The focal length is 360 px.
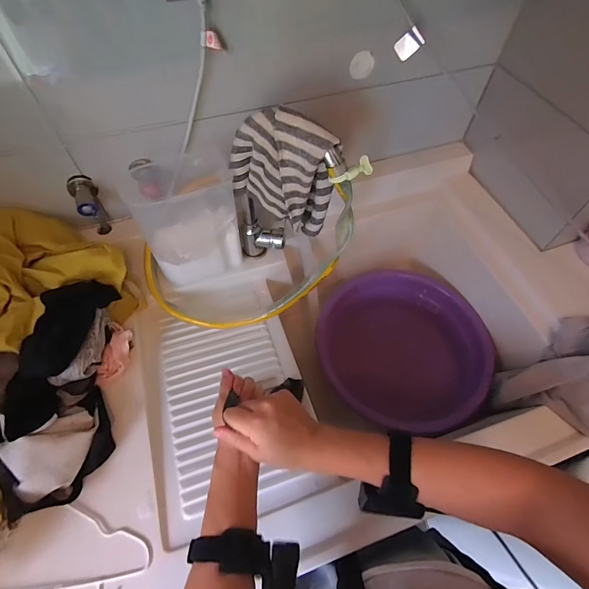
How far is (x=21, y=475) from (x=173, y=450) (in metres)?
0.181

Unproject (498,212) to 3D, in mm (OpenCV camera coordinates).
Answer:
(426, -171, 742)

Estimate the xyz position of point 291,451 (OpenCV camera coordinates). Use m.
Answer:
(-0.003, 0.169, 0.383)

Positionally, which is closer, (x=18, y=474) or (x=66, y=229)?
(x=18, y=474)

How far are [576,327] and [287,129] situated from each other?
56.8 centimetres

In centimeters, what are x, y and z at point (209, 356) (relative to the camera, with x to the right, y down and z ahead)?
(-14.9, 10.9, 62.5)

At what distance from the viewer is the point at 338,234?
542 mm

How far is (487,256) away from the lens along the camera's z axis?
0.712 metres

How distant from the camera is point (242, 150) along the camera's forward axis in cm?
50.3

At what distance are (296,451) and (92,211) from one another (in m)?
0.499

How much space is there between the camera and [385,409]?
26.87 inches

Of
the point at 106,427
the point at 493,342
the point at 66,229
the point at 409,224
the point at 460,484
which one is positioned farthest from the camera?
the point at 409,224

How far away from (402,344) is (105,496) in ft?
1.858

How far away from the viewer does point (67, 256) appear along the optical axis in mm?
564

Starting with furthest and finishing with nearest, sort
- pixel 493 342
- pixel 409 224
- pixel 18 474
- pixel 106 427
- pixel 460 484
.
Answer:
1. pixel 409 224
2. pixel 493 342
3. pixel 106 427
4. pixel 18 474
5. pixel 460 484

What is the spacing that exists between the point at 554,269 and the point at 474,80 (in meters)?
0.409

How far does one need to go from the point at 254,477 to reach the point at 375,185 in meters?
0.677

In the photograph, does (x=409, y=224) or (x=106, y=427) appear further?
(x=409, y=224)

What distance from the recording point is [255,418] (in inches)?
15.01

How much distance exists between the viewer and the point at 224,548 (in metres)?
0.336

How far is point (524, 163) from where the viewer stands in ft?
2.248

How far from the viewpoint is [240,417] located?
38.5 cm

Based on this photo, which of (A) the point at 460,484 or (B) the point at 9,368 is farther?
(B) the point at 9,368
